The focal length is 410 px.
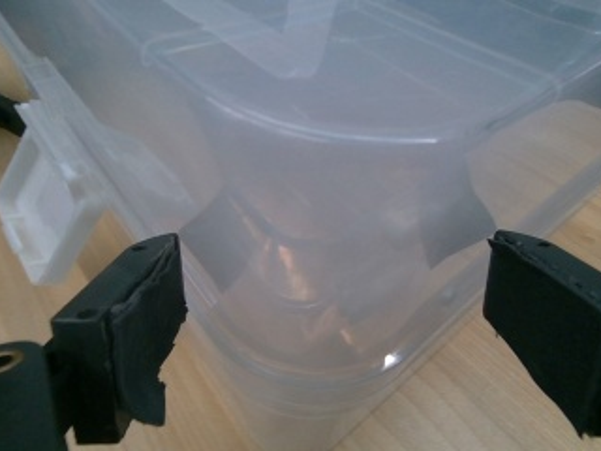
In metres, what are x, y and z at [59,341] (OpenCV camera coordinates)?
(-0.038, 0.018, 0.064)

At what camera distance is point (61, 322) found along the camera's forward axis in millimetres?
63

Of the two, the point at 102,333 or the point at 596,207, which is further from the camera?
the point at 596,207

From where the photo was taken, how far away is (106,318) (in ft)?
0.213

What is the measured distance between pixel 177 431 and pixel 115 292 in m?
0.146

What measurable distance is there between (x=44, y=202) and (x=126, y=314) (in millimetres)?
161

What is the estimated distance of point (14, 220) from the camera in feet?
0.671

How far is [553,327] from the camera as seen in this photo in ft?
0.247

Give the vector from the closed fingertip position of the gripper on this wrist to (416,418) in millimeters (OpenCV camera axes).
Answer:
(47, 87, 85)

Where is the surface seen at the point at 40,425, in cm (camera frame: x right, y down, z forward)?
(-3.1, 2.4, 4.8)

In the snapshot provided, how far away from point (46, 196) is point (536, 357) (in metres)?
0.207

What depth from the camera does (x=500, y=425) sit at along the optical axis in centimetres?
19.8

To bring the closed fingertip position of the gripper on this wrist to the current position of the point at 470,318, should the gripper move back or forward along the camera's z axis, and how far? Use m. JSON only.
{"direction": "forward", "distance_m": 0.120}

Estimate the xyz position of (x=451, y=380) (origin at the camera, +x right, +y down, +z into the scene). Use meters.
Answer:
(0.078, 0.080, 0.211)

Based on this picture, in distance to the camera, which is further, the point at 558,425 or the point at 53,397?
the point at 558,425

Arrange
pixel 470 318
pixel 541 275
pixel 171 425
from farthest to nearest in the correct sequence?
pixel 470 318 → pixel 171 425 → pixel 541 275

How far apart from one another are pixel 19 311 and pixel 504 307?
0.241m

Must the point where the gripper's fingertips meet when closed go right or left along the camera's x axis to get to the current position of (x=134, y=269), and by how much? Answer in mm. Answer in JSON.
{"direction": "left", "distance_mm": 42}

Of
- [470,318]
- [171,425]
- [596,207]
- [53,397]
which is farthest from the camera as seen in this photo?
[596,207]

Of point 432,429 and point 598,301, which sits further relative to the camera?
point 432,429

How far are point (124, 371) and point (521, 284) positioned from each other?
7.7 centimetres

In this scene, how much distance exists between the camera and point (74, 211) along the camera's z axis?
17.9 centimetres

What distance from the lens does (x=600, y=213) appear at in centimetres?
29.7

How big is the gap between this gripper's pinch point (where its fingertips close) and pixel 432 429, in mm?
135

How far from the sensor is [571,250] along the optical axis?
272 millimetres

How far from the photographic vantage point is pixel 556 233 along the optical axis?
28.1 centimetres

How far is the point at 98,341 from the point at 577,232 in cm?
31.5
